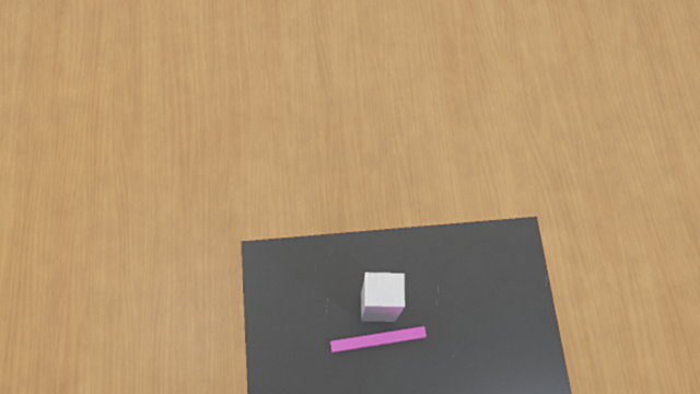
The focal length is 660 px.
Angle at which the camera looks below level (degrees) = 71
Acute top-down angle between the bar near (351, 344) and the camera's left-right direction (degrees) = 9
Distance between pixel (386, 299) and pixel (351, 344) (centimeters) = 15
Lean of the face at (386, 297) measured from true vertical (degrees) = 90
